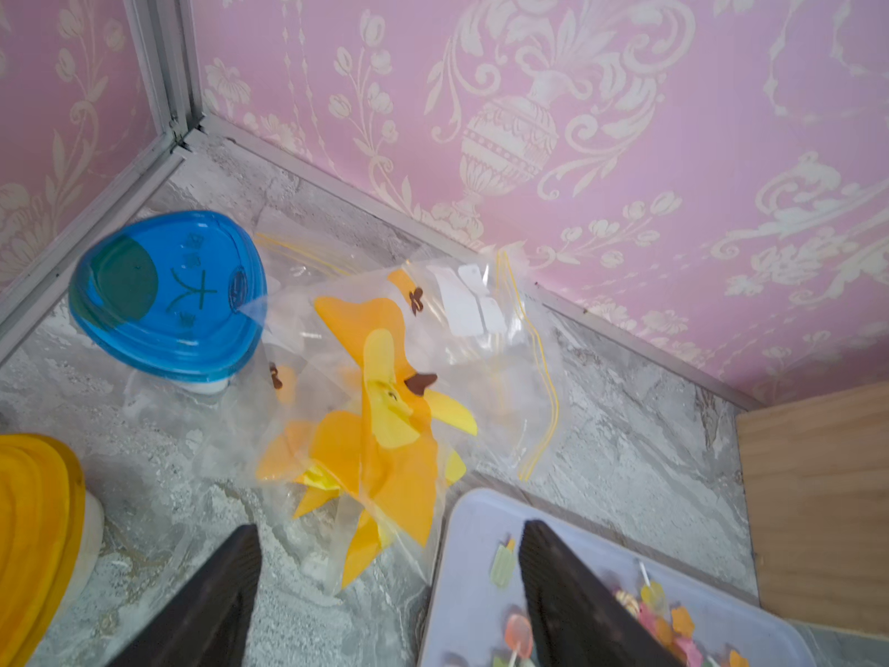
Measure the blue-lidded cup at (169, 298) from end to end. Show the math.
Actual size ≈ 8.9 cm
Edge pixels: (140, 370), (205, 211)
Size in the image = √((205 − 140)² + (370 − 211)²) = 172 px
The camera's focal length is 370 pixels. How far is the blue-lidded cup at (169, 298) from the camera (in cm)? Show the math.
Distance from the camera = focal length × actual size ÷ size in the image = 370 × 8.9 ÷ 172 = 19.1 cm
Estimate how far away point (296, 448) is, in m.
0.23
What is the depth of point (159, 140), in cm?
40.3
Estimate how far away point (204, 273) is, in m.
0.22
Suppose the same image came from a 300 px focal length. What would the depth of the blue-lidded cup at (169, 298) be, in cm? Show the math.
Distance from the camera = focal length × actual size ÷ size in the image = 300 × 8.9 ÷ 172 = 15.5 cm
